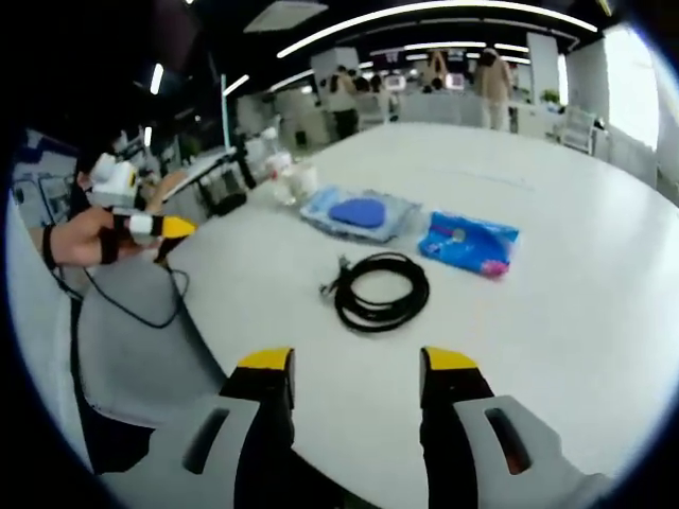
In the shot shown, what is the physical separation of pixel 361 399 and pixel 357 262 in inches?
7.00

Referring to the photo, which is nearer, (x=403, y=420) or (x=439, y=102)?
(x=403, y=420)

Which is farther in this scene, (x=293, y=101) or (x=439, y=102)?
(x=293, y=101)

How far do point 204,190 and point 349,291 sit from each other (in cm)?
158.6

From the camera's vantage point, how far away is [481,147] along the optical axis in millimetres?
574

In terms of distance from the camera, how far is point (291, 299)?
0.275 meters

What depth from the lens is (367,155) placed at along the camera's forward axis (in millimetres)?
653

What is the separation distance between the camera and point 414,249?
0.298 meters

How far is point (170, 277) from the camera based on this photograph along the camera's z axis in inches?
14.90

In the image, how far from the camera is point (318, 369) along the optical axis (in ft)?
0.645

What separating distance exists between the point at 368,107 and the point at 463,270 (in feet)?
10.003

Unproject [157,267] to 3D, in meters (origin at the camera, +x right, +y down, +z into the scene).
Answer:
(-0.435, 0.043, 0.371)

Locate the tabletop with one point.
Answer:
[552,318]

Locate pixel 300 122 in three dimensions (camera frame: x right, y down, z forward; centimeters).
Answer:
(-97.1, -251.3, 390.3)

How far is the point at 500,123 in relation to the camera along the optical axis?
1.916m

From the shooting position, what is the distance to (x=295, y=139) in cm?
410.5

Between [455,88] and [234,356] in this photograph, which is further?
[455,88]

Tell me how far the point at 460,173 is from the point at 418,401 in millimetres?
472
